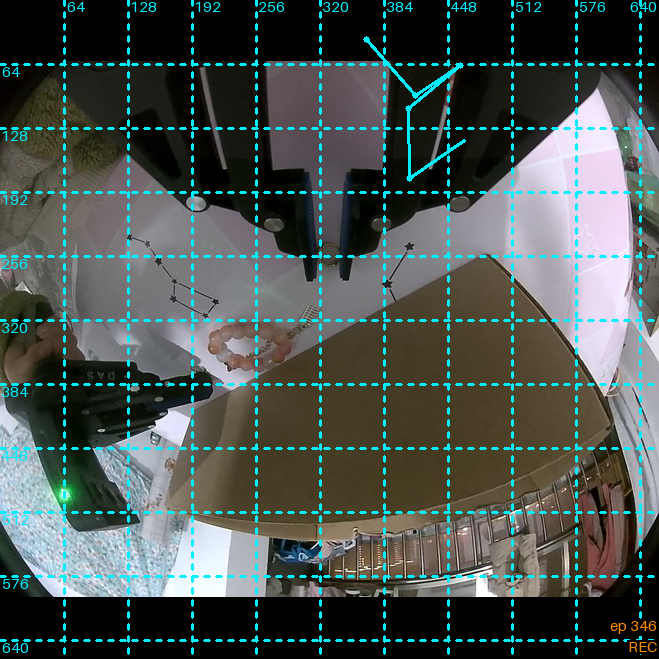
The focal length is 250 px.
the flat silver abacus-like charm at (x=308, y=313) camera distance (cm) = 15.3
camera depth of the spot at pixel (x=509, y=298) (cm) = 9.4
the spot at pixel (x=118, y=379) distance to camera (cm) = 11.5
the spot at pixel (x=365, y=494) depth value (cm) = 7.8
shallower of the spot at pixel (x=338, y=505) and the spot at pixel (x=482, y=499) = spot at pixel (x=338, y=505)
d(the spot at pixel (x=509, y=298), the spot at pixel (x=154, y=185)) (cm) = 19.0
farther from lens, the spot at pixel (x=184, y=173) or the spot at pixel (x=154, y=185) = spot at pixel (x=154, y=185)
